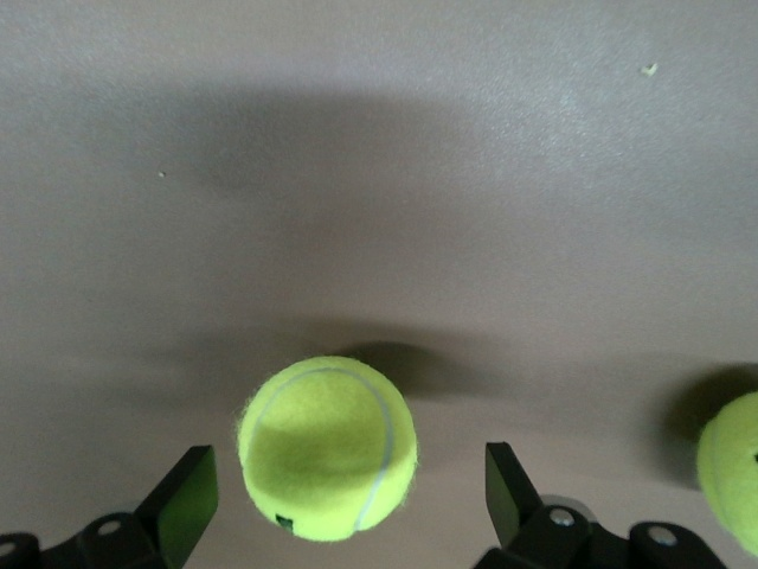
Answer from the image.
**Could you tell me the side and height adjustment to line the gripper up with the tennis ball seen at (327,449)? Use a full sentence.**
Relative to where the gripper currently aims, the tennis ball seen at (327,449) lies 0.7 centimetres left and 0.8 centimetres up.

